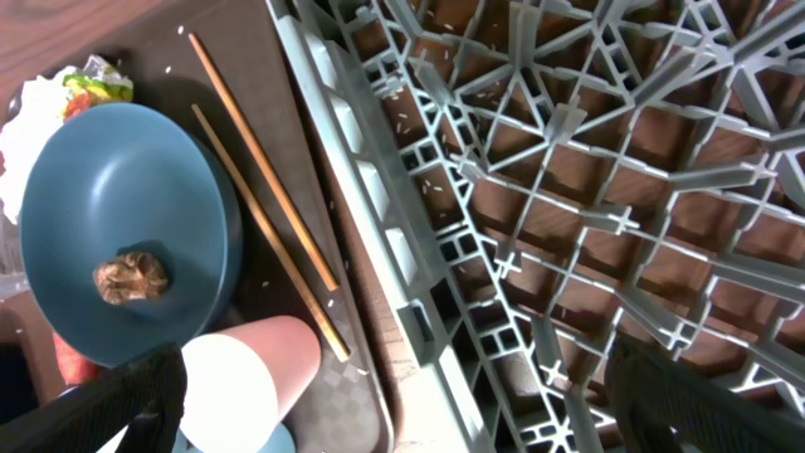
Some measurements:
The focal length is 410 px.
### In the camera image, which side of the pink cup, left or right, is the one farther from the gripper?
left

### If you stood beside the camera facing the same way as the lens, which side is the pink cup on, right or left?
left

